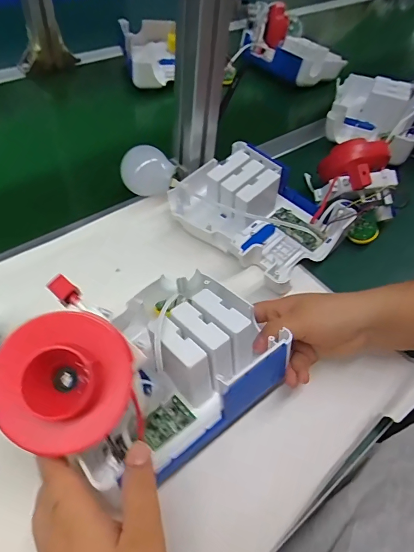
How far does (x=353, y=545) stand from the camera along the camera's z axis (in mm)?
241

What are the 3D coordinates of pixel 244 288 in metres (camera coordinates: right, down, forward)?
(0.041, 0.014, 0.426)

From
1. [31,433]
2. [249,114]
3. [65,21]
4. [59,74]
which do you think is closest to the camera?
[31,433]

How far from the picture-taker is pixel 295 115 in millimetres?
806

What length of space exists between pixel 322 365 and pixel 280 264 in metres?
0.123

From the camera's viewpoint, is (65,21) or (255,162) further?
(65,21)

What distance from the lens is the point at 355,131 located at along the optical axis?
622 mm

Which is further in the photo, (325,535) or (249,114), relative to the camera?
(249,114)

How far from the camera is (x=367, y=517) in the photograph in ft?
0.816

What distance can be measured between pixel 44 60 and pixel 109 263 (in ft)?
1.724

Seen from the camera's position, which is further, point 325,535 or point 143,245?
point 143,245

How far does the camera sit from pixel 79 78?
761 mm

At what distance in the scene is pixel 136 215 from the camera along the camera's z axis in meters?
0.463

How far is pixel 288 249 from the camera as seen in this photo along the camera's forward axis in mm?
449

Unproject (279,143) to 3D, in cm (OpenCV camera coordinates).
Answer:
(11.8, -21.8, 63.5)

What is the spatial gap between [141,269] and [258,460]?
0.755 ft

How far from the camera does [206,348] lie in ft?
0.961

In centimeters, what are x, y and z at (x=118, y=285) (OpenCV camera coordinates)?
(-9.9, 1.0, 42.4)

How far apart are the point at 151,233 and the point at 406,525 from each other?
1.153 feet

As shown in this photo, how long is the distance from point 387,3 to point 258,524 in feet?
5.260

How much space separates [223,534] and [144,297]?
0.217 meters

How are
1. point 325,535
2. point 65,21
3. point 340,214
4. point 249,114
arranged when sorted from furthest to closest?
point 65,21 → point 249,114 → point 340,214 → point 325,535

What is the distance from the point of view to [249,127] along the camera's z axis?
0.845 meters
